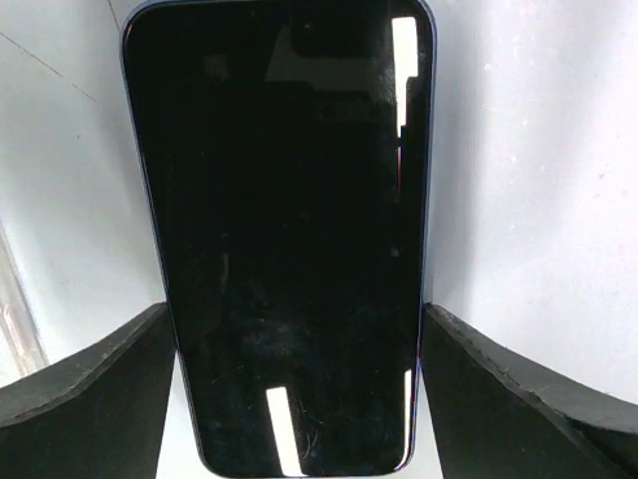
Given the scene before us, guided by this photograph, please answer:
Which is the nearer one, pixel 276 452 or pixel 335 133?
pixel 335 133

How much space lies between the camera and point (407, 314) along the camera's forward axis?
0.142 metres

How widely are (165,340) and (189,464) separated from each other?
0.084 meters

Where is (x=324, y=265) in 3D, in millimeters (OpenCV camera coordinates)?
(1, 7, 138)

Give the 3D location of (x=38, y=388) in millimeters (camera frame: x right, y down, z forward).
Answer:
(-47, 25, 82)

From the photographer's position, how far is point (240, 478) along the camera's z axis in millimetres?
164

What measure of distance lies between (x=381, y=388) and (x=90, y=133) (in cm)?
11.1

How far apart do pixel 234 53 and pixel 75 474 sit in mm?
92

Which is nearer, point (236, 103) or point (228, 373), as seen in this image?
point (236, 103)

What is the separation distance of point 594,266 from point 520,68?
6.0cm

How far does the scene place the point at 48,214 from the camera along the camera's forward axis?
0.493ft

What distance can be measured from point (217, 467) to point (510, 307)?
0.106 meters

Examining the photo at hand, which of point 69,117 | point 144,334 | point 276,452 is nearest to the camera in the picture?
point 144,334

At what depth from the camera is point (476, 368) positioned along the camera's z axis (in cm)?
10.1

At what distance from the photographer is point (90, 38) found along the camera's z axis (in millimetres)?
129

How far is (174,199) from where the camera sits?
0.131 meters

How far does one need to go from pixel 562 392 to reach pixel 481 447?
2.3cm

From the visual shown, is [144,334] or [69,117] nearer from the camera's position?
[144,334]

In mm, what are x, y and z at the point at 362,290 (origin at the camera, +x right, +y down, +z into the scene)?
(12, 14, 140)

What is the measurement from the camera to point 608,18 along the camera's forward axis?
0.392 ft

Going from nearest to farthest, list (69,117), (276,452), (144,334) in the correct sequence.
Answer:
(144,334)
(69,117)
(276,452)

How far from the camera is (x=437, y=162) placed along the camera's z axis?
0.136 meters

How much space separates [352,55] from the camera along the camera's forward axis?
0.387ft
